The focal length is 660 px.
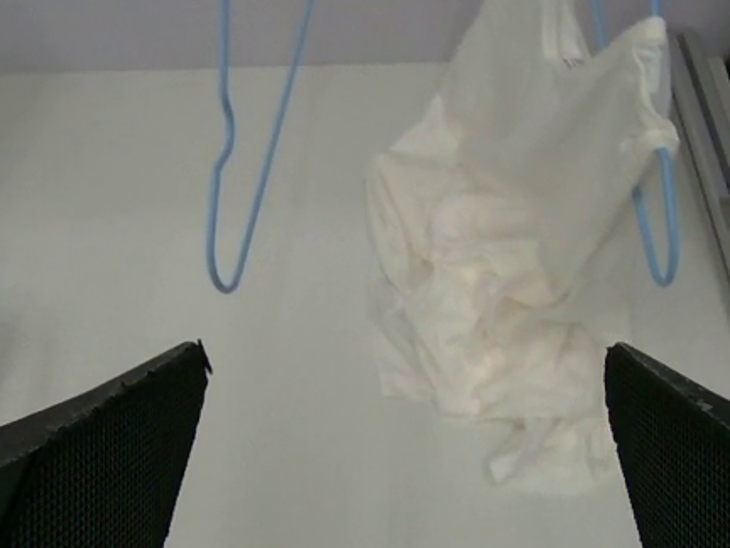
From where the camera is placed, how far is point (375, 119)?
76.1 cm

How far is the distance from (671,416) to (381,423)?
0.47 m

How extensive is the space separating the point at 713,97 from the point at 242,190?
20.22 inches

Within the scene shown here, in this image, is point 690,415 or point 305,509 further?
point 305,509

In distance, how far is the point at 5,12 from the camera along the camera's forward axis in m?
0.81

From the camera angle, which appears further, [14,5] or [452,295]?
[14,5]

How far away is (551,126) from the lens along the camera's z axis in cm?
39.3

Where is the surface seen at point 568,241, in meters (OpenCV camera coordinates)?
(0.133, -0.022, 0.424)

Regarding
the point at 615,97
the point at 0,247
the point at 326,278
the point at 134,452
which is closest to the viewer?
the point at 134,452

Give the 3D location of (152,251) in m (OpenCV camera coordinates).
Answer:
(-0.218, -0.024, 0.702)

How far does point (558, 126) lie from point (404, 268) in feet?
0.85

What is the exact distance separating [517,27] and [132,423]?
1.564 feet

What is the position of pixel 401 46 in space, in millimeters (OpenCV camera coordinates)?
(44, -273, 788)

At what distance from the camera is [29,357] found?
65.3 centimetres

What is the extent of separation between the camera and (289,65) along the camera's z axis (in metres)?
0.83

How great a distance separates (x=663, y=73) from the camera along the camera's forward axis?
26.2 cm

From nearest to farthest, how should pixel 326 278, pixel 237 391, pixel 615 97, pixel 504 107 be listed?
pixel 615 97, pixel 504 107, pixel 237 391, pixel 326 278

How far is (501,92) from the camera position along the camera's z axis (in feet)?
1.88

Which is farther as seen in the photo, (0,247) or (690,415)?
(0,247)

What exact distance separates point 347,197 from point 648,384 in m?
0.59

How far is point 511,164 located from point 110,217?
45.1 cm

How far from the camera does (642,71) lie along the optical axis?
0.855ft

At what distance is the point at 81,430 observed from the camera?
0.10m
